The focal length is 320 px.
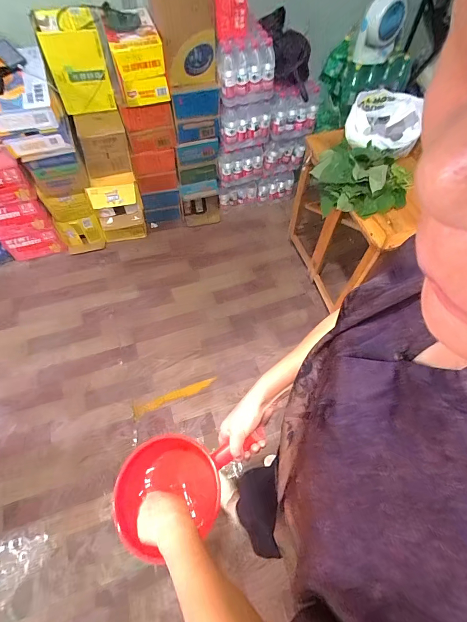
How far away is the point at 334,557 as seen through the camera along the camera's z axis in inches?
9.48

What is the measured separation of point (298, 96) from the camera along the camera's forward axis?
1755 mm

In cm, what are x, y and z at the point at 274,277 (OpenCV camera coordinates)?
(24.9, -20.5, 190.7)

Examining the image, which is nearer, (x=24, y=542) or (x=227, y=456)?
(x=227, y=456)

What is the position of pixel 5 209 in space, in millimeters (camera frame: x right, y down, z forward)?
(-1123, -500, 1553)

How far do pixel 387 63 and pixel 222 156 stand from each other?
1.25 m

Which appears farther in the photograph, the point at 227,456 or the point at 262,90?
the point at 262,90

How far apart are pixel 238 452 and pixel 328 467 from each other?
27.4 cm

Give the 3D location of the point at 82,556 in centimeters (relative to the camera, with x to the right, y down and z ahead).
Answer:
(-57.1, 93.2, 119.4)

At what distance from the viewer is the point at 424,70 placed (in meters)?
2.12

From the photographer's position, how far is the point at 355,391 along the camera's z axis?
27.6 cm

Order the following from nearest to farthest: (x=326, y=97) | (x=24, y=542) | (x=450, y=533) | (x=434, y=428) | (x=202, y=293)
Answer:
1. (x=450, y=533)
2. (x=434, y=428)
3. (x=24, y=542)
4. (x=202, y=293)
5. (x=326, y=97)

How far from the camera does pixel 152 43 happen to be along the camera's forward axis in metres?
1.35

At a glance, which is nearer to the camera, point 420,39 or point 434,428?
point 434,428

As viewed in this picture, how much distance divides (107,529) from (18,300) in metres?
1.21

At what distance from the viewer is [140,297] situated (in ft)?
5.88

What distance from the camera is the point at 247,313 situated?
177.5 centimetres

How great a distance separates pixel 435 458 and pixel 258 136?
1.94 metres

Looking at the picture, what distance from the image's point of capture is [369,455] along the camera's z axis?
23.4 cm

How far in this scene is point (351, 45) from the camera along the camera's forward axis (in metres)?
2.03

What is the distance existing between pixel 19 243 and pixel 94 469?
1263mm

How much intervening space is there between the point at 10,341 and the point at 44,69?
4.070 ft

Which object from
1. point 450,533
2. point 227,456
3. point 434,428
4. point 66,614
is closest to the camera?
point 450,533
